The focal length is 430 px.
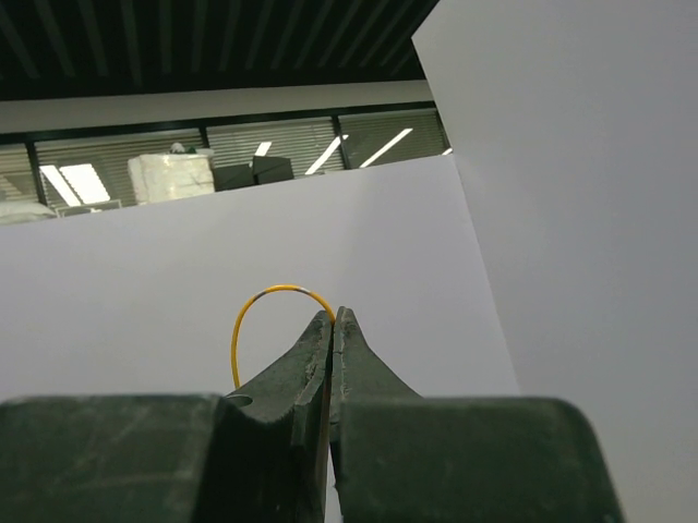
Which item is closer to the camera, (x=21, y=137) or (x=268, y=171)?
(x=268, y=171)

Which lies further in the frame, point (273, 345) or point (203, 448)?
point (273, 345)

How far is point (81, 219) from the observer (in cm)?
71.0

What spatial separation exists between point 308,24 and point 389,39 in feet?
2.57

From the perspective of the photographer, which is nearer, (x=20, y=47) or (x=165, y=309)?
(x=165, y=309)

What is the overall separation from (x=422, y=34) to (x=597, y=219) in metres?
0.57

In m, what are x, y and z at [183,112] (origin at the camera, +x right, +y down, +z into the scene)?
(-1.301, -1.181, 3.328)

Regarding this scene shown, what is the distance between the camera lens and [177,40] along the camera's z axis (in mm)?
2891

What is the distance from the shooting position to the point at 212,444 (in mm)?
32

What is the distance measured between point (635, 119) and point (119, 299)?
819 millimetres

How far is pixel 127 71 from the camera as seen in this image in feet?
10.04

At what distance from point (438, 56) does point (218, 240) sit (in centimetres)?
60.2

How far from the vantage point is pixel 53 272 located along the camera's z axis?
68.6cm

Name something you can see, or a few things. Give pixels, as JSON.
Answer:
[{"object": "single yellow wire", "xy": [283, 288]}]

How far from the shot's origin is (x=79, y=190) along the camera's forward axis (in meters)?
2.99

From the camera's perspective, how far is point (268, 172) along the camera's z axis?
2.29 metres

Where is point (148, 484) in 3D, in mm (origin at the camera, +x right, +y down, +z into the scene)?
(-14, 16, 30)

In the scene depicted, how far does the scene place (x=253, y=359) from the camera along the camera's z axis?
0.75 m
